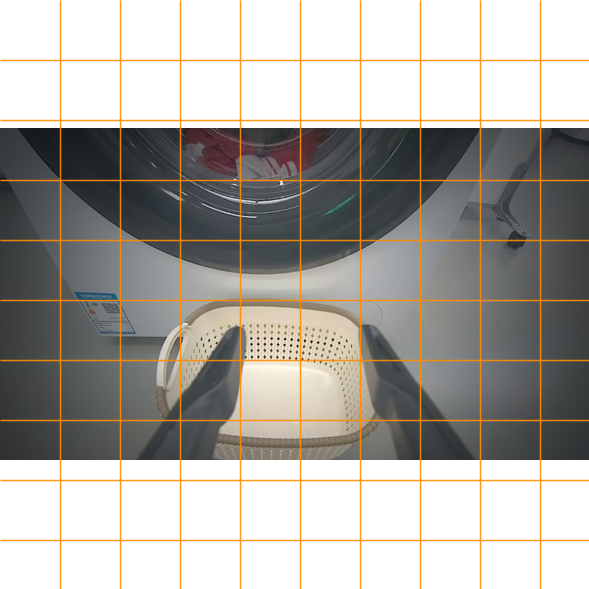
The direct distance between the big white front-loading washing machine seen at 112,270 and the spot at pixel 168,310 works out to 106 mm.
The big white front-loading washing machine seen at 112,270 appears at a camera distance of 429 mm.
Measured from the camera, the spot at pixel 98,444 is 416 mm away.
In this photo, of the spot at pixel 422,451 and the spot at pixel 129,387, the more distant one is the spot at pixel 129,387.
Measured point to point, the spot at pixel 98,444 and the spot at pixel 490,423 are 647 mm apart.
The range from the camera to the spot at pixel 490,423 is 495 mm.
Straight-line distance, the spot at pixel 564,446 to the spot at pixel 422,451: 651 mm.
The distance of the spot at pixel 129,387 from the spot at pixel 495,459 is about 618 mm.
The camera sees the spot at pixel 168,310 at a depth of 492 mm.
